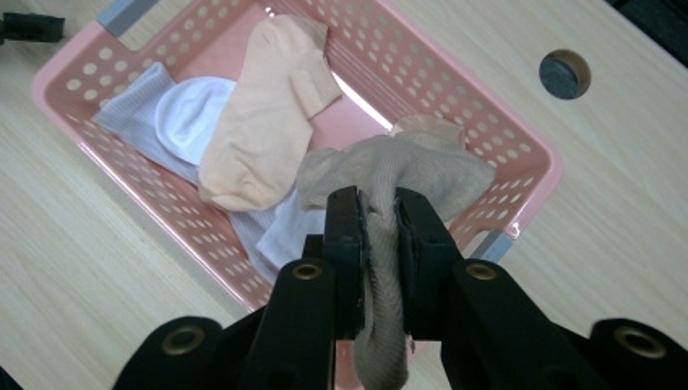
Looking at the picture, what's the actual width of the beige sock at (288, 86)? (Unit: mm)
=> 76
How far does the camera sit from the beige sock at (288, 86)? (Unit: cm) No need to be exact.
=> 31
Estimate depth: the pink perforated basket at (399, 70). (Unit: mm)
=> 288
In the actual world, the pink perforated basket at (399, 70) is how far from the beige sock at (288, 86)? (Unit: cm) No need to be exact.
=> 10
